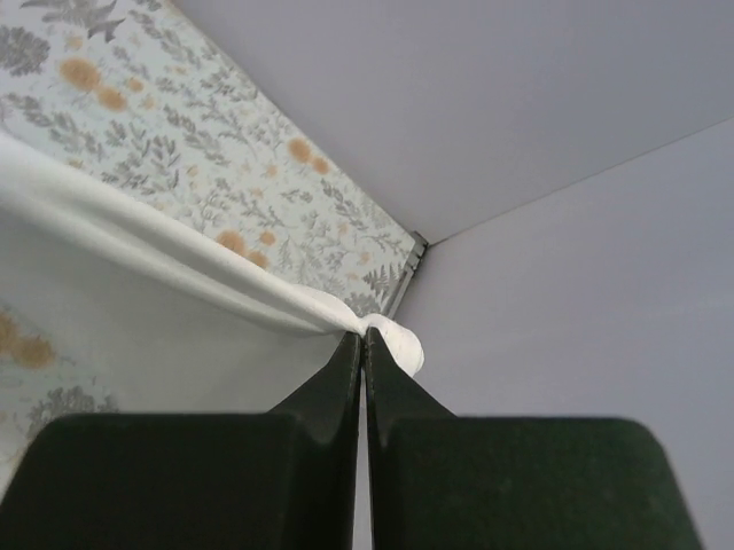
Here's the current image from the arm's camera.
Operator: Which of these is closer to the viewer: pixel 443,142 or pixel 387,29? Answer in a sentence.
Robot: Comparing how far pixel 443,142 and pixel 387,29 are from the camera, the nearer is pixel 387,29.
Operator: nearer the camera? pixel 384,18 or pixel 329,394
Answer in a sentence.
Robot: Depth-wise, of pixel 384,18 and pixel 329,394, the nearer is pixel 329,394.
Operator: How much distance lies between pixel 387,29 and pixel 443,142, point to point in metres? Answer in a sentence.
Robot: The distance separating pixel 387,29 and pixel 443,142 is roughly 0.169 m.
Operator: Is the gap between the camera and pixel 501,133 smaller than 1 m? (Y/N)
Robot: Y.
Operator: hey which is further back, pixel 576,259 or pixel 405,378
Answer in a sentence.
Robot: Depth comparison of pixel 576,259 and pixel 405,378: the farther is pixel 576,259.
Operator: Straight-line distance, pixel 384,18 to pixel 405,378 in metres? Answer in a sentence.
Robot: The distance of pixel 384,18 from pixel 405,378 is about 0.557 m.
